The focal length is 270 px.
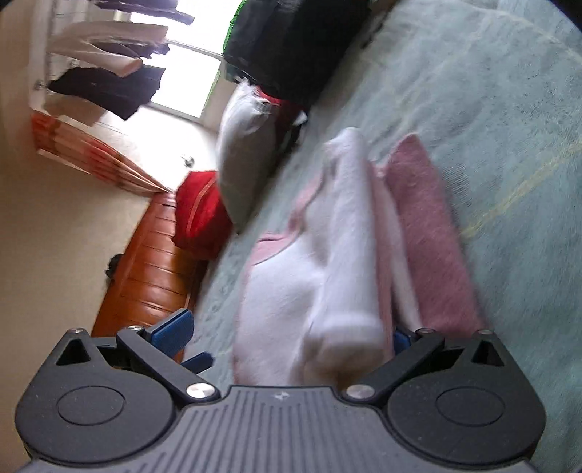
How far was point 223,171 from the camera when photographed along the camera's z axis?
86.7cm

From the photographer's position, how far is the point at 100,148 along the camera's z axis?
156.7cm

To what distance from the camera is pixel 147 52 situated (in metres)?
1.604

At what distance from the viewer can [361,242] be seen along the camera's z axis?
122mm

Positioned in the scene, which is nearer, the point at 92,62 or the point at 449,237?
the point at 449,237

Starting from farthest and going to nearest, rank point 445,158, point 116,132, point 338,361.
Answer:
point 116,132
point 445,158
point 338,361

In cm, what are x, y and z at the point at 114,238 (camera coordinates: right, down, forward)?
(-110.7, -7.0, 155.3)

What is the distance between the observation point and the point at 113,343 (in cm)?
7.6

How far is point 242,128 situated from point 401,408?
2.662 feet

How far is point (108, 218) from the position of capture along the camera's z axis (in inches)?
63.24

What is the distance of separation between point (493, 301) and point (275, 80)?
55.9cm

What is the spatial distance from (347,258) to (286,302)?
9.9 cm

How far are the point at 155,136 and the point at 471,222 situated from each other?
2721 mm

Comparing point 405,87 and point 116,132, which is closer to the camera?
point 405,87

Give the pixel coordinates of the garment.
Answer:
[327, 272]

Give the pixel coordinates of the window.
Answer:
(186,79)

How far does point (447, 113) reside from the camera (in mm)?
156

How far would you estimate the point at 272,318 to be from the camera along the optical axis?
212 millimetres

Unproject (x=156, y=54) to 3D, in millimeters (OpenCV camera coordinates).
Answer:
(-1131, -1770, 1793)
